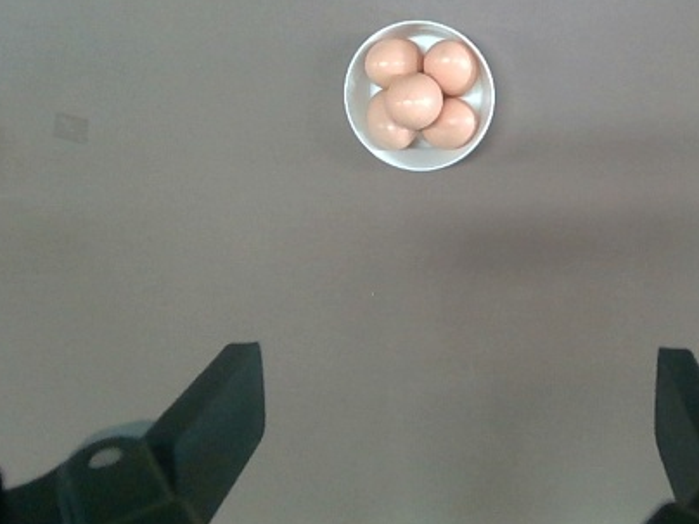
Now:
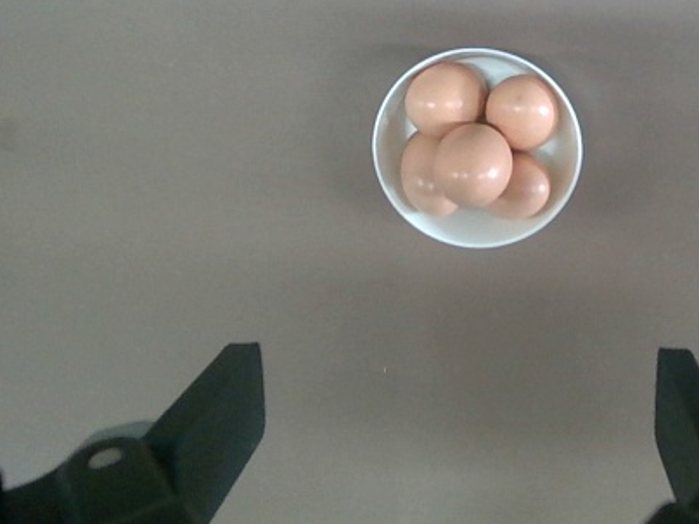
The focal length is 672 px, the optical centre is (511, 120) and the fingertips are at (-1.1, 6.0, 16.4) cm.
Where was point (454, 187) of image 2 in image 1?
[399, 115]
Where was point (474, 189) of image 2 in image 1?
[413, 112]
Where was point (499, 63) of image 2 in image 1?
[432, 35]
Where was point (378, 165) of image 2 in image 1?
[349, 114]
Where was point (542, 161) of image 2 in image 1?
[467, 102]
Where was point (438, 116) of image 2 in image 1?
[388, 71]
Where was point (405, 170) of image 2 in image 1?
[370, 118]
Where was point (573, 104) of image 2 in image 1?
[489, 64]
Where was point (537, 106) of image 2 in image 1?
[459, 59]
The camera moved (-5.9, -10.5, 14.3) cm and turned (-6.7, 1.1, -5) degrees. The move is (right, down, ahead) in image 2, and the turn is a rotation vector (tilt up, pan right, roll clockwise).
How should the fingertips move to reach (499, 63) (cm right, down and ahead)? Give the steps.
Match in image 1: (432, 35)
Lens distortion: small
Corrected for the turn = (432, 35) rotated by (6.7, -1.1, 5) degrees = (428, -54)
Shift in y = -54 - 63 = -117 px
Pixels from centre = -54 - 120 = -174 px
Depth = (focal length * move down - pixels from centre * move ahead) / shift = (672 * (-10.5) - (-174) * 14.3) / (-117) = (-7056 - (-2488.2)) / (-117) = -4567.8 / (-117) = 39.0 cm
Right of the camera = (x - centre x) * depth / focal length = (499 - 511) * 39.0 / 672 = -0.7 cm
Down from the camera = (y - centre y) * depth / focal length = (63 - 120) * 39.0 / 672 = -3.3 cm
Offset = (right, down, depth) - fingertips = (-0.7, -3.3, 39.0) - (-1.1, 6.0, 16.4) = (0.4, -9.3, 22.6) cm
Between the fingers? no
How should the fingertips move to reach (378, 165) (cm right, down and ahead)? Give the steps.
Match in image 1: (349, 114)
Lens distortion: small
Corrected for the turn = (349, 114) rotated by (6.7, -1.1, 5) degrees = (338, 20)
Shift in y = 20 - 165 = -145 px
Pixels from centre = 20 - 120 = -100 px
Depth = (focal length * move down - pixels from centre * move ahead) / shift = (672 * (-10.5) - (-100) * 14.3) / (-145) = (-7056 - (-1430)) / (-145) = -5626 / (-145) = 38.8 cm
Right of the camera = (x - centre x) * depth / focal length = (378 - 511) * 38.8 / 672 = -7.7 cm
Down from the camera = (y - centre y) * depth / focal length = (165 - 120) * 38.8 / 672 = 2.6 cm
Offset = (right, down, depth) - fingertips = (-7.7, 2.6, 38.8) - (-1.1, 6.0, 16.4) = (-6.6, -3.4, 22.4) cm
Between the fingers? no
